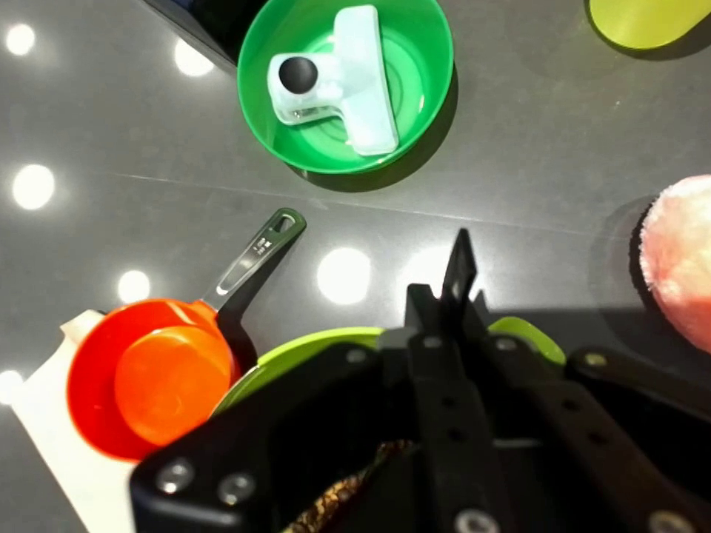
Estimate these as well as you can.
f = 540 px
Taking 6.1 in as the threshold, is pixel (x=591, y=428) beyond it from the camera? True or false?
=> false
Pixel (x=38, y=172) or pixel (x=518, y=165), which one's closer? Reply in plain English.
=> Pixel (x=518, y=165), it seems.
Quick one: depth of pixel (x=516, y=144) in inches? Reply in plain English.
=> Maybe 12.6 in.
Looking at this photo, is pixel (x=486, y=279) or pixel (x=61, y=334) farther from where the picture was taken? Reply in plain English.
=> Pixel (x=61, y=334) is further.
